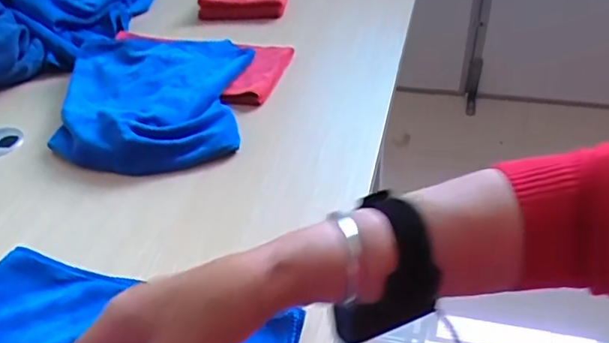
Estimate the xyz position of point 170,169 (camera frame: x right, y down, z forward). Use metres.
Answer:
(-0.163, -0.002, 0.644)

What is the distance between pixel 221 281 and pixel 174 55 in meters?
0.598

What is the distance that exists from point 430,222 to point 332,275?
66 millimetres

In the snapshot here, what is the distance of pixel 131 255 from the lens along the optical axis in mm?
555

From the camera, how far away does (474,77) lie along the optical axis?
2491 mm

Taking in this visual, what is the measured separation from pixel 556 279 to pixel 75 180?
531 mm

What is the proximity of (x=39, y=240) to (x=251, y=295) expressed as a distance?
1.264ft

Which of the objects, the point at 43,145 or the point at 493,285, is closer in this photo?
the point at 493,285

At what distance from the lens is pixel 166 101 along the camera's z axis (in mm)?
696

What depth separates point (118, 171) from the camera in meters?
0.643

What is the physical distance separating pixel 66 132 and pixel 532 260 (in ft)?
1.890

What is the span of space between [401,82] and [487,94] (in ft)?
1.386

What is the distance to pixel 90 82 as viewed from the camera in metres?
0.775

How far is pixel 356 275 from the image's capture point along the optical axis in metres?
0.288

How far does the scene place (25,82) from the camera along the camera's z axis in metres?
0.865

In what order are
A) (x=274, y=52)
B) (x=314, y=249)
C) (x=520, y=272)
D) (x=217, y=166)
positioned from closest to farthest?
(x=314, y=249), (x=520, y=272), (x=217, y=166), (x=274, y=52)

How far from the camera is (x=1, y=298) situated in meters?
0.488

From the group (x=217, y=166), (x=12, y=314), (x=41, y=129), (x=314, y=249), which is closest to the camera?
(x=314, y=249)

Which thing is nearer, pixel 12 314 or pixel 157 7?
pixel 12 314

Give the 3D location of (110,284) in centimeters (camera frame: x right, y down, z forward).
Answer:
(-18.1, 10.6, 49.5)

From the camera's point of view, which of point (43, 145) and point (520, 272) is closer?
point (520, 272)

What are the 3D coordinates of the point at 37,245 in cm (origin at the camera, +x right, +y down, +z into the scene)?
(-27.9, 7.7, 55.5)

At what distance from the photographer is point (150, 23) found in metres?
1.070
